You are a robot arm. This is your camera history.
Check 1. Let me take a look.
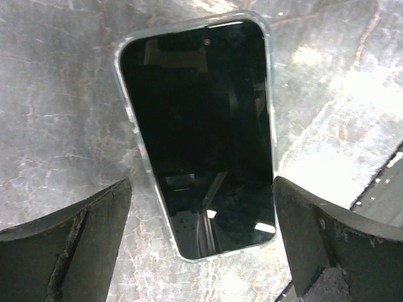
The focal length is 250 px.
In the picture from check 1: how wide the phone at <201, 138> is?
7.4 centimetres
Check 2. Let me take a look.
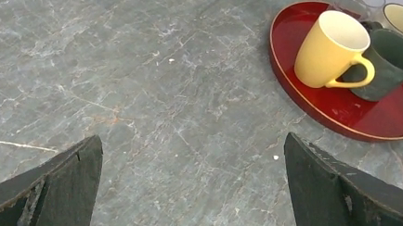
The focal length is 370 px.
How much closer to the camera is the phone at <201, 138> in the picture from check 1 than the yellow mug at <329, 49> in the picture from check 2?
37.2 centimetres
